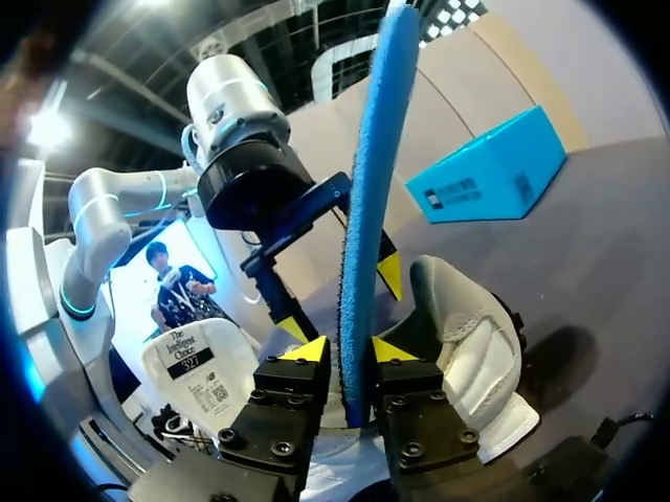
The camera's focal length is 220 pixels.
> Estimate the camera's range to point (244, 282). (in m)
It's roughly 1.791 m from the lens.
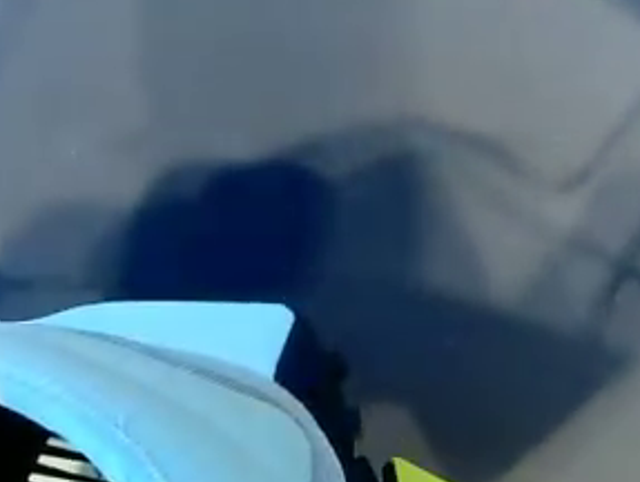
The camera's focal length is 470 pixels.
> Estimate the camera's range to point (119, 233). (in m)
It's roughly 0.198 m from the lens.
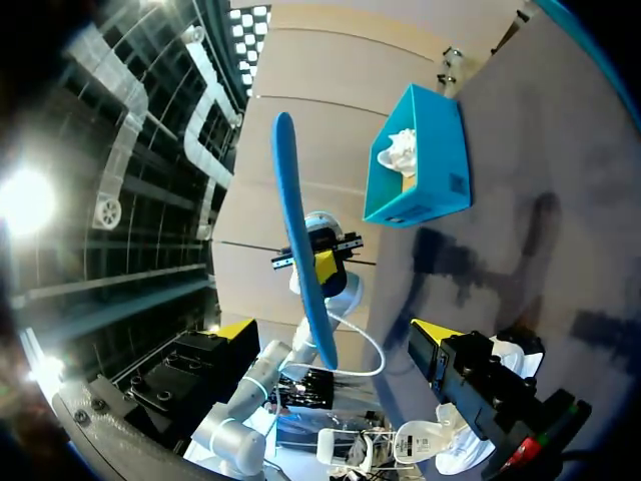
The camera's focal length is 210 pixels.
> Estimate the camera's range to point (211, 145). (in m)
It's roughly 4.552 m from the lens.
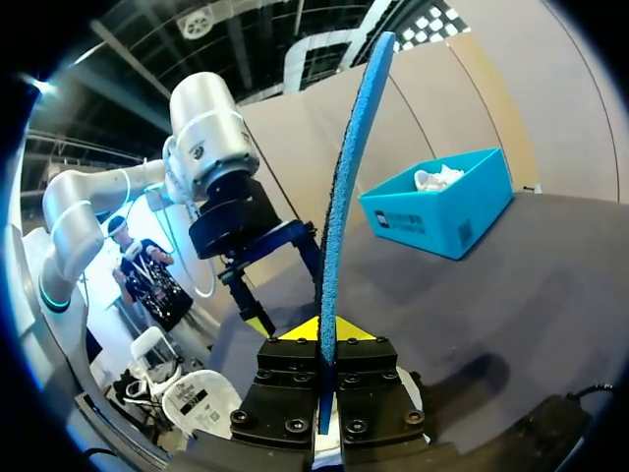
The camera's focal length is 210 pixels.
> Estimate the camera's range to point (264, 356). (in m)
It's roughly 0.073 m from the lens.
